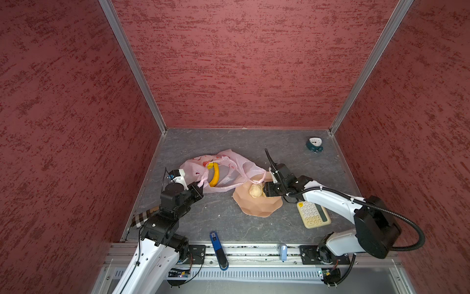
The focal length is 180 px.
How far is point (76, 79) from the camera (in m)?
0.61
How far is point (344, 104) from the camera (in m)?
1.09
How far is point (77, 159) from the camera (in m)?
0.61
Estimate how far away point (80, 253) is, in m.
0.63
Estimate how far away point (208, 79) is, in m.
0.97
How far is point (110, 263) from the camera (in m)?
0.74
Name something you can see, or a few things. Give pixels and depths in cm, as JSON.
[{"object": "blue black utility knife", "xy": [223, 263], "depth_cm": 69.4}, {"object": "teal twin-bell alarm clock", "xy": [314, 144], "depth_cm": 110.1}]
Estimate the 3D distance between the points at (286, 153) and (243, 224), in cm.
50.6
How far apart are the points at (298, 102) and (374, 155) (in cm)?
49.7
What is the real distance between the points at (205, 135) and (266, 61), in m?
0.59
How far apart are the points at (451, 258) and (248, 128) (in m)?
1.05
